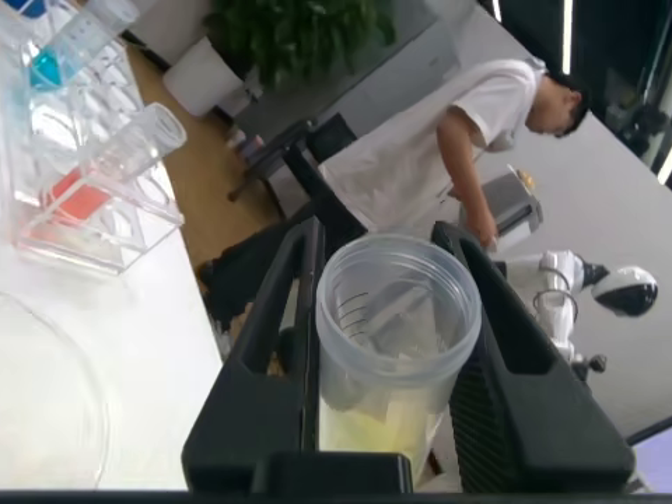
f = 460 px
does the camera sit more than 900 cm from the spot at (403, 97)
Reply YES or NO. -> NO
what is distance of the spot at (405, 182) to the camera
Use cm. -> around 145.9 cm
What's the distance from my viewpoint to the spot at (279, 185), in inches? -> around 136.2 in
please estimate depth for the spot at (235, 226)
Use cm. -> around 253.2 cm
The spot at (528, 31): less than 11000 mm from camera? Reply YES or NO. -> YES
